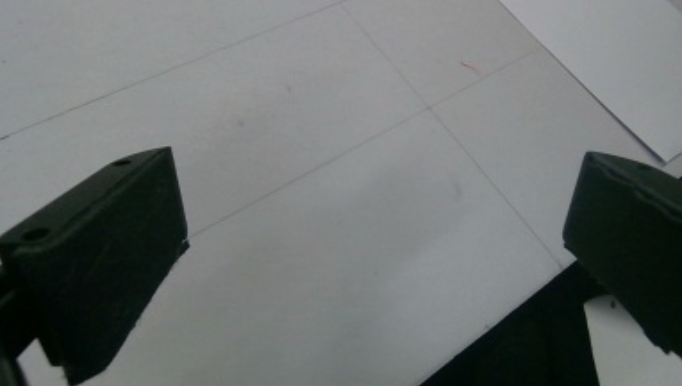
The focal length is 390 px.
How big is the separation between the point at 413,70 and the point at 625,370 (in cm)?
19.3

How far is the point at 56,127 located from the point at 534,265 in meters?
0.243

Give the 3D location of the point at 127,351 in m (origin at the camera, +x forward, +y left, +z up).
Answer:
(0.155, 0.086, -0.064)

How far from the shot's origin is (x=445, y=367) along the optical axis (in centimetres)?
16.2

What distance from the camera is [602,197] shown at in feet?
0.245

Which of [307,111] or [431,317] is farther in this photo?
[307,111]

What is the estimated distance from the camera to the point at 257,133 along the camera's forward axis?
20.1 cm

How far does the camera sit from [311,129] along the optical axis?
204mm

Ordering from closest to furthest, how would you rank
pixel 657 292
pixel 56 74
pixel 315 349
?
pixel 657 292, pixel 315 349, pixel 56 74

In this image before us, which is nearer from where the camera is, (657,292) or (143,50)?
(657,292)

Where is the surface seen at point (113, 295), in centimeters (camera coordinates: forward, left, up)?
(6.6, 3.9, -1.8)

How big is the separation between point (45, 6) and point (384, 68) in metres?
0.196

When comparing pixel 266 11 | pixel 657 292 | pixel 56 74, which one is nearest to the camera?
pixel 657 292

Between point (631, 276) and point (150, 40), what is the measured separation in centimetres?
24.2

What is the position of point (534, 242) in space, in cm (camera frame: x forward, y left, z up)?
(18.8, -9.5, -2.4)

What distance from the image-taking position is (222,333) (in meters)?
0.161

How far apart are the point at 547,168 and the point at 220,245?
0.172 m

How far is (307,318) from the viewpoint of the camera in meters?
0.166

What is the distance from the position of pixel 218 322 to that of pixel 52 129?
0.421ft

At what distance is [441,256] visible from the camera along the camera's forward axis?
18.2 cm

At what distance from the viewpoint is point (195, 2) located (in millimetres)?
234

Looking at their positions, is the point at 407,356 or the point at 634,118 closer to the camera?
the point at 407,356

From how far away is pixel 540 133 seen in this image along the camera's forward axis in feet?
0.704
